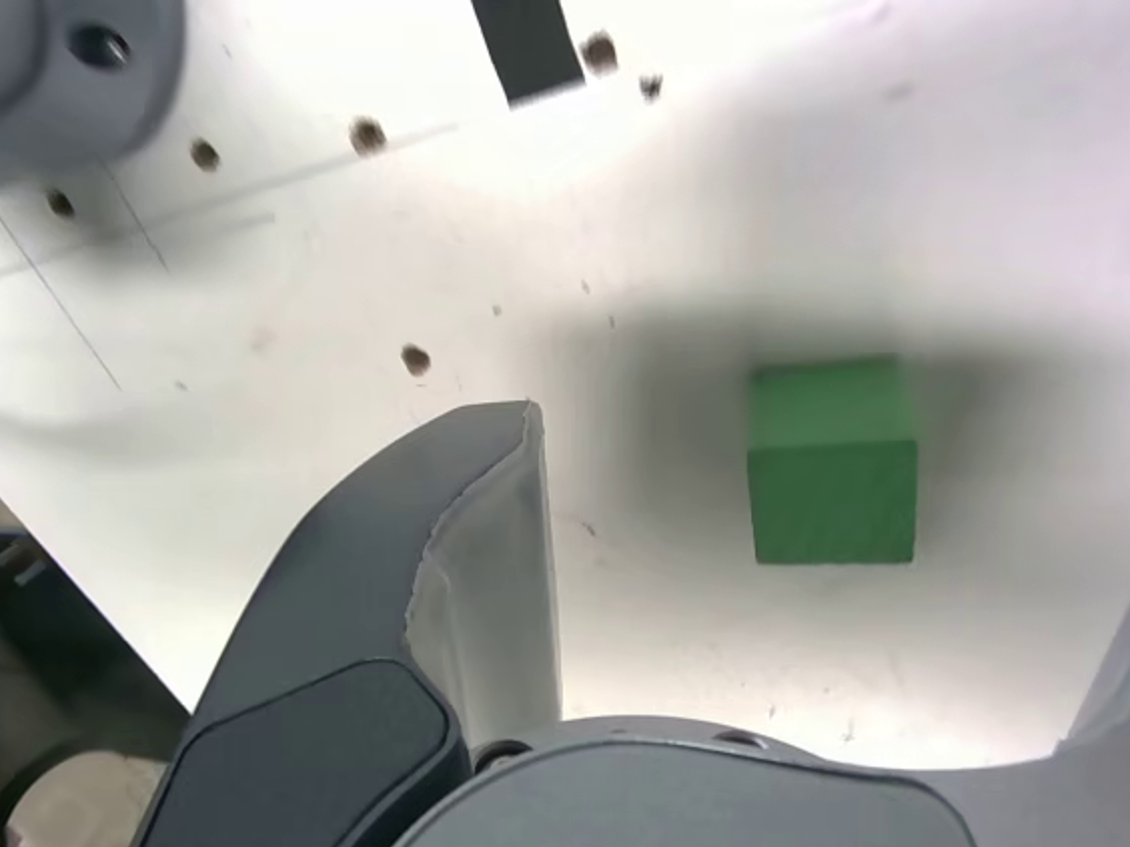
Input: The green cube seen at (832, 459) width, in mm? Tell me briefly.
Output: Edge to edge, the green cube seen at (832, 459) spans 37mm.
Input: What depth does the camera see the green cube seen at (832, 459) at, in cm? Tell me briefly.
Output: The estimated depth of the green cube seen at (832, 459) from the camera is 18cm.
